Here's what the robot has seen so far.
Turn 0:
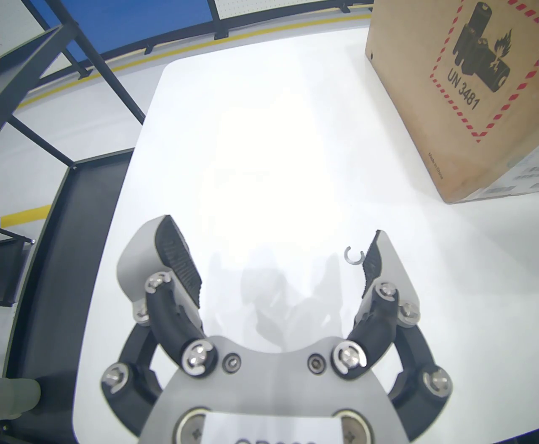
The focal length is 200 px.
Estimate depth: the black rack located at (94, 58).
About 0.401 m
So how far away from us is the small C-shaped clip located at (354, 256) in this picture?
About 0.188 m
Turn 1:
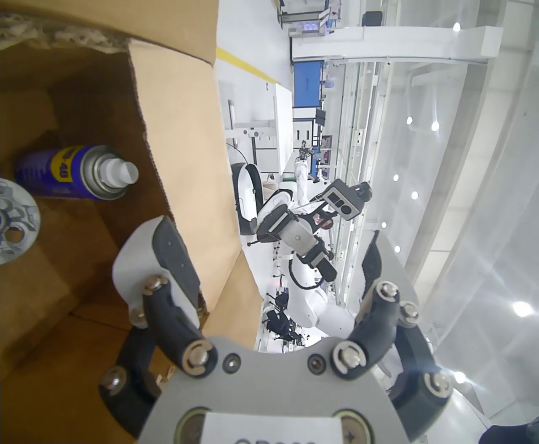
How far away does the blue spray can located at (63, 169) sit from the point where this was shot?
About 0.139 m
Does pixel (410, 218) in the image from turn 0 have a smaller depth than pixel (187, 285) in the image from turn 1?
No
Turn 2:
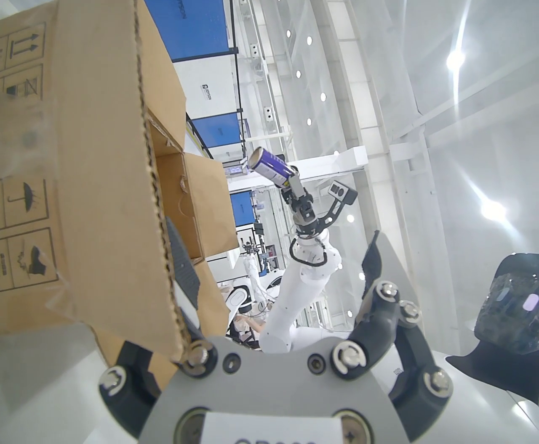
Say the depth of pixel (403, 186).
About 4.837 m
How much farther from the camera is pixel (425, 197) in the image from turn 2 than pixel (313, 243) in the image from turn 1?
4.097 m
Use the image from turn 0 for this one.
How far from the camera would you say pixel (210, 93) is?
About 0.332 m
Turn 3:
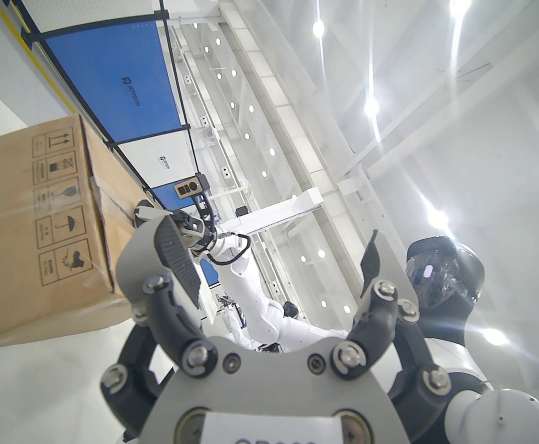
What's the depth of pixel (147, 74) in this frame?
About 2.056 m
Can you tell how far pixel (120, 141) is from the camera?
About 2.714 m
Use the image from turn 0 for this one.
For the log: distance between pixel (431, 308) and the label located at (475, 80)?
About 0.185 m
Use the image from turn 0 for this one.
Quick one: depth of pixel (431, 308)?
About 0.159 m
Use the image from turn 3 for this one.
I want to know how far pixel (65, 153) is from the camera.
About 0.220 m
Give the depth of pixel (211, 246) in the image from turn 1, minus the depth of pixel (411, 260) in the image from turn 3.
-0.370 m
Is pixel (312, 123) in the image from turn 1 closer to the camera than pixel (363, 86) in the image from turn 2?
Yes
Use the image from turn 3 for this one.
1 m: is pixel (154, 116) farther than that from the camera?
Yes
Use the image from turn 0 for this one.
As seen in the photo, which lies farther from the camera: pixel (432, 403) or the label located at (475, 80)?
The label located at (475, 80)
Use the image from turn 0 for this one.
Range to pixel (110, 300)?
About 0.200 m
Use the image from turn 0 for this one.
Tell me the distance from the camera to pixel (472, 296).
About 0.157 m
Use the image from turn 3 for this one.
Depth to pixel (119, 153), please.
About 2.919 m
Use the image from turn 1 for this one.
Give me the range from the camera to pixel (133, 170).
About 0.155 m
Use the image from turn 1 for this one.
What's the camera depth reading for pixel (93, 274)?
About 0.234 m
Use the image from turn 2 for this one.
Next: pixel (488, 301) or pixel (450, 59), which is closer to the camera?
Pixel (488, 301)
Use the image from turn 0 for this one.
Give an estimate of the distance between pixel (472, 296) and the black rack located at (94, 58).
About 0.745 m
